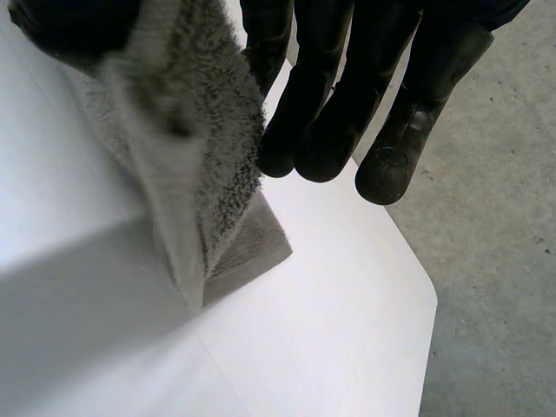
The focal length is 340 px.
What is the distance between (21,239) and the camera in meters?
0.212

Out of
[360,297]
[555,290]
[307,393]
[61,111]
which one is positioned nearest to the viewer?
[61,111]

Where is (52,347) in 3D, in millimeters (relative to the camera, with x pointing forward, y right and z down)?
(201, -132, 84)

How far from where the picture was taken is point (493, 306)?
680 mm

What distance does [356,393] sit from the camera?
38.0 cm

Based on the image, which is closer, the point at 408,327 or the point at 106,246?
the point at 106,246

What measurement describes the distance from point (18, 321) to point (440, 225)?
0.686 metres

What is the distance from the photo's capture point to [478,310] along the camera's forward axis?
2.289 ft

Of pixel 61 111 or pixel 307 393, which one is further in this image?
pixel 307 393

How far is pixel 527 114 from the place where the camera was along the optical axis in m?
0.562

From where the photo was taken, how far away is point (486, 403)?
0.750 metres

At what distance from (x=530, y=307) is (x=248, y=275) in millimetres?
614

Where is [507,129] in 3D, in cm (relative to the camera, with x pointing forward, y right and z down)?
(58.1, 39.9, -13.1)

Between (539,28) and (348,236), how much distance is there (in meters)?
0.436

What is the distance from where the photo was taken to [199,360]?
0.260m

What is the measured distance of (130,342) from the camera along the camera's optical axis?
23.1 cm

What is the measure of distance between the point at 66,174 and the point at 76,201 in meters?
0.022

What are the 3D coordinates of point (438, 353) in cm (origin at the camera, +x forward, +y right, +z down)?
(76.9, 37.0, 33.4)

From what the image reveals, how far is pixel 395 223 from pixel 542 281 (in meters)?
0.278

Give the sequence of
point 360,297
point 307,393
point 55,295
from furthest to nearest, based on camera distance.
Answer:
point 360,297 > point 307,393 > point 55,295

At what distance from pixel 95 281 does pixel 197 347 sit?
0.092 meters

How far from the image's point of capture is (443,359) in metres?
0.768

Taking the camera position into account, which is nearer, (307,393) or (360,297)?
(307,393)
